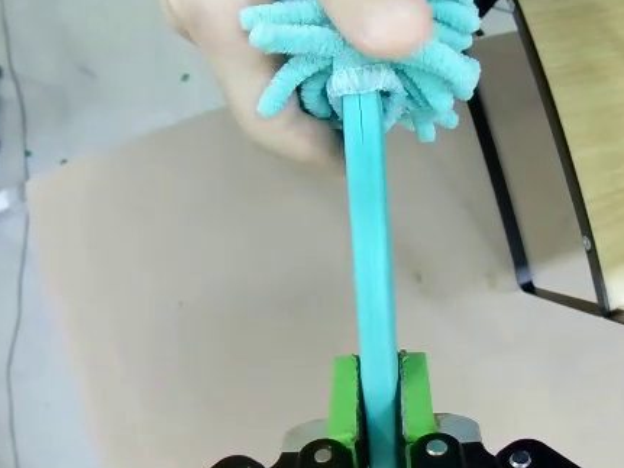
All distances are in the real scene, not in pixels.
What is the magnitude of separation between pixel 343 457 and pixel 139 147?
1.234ft

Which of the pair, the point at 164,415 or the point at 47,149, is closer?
the point at 164,415

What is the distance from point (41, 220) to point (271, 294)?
0.740 ft

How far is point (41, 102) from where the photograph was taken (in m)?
1.434

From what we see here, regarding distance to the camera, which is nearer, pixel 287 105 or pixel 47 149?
pixel 287 105

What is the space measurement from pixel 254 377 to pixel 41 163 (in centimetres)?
131.0

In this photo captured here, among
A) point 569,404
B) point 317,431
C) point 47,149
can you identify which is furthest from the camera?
point 47,149

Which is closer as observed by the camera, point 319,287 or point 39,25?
point 319,287

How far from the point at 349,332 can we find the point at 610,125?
0.248 meters

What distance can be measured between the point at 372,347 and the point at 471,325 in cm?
28.3

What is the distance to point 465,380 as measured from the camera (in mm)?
390

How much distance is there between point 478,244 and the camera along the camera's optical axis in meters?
0.390

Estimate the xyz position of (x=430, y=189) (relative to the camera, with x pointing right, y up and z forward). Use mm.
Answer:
(91, 35, 396)

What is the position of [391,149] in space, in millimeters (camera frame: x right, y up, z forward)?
(61, 65, 400)

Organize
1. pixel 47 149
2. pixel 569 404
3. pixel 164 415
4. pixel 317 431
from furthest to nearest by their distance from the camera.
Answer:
pixel 47 149 > pixel 164 415 > pixel 569 404 > pixel 317 431

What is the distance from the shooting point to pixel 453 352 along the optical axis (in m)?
0.392

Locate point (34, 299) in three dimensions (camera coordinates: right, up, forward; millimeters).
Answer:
(-800, -185, 1359)

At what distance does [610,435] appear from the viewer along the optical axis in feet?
1.225

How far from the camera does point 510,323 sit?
0.387m

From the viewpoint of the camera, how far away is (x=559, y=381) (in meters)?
0.381

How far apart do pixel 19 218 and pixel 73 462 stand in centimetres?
72.5

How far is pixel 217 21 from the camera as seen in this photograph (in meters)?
0.128

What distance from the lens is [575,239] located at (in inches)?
15.00
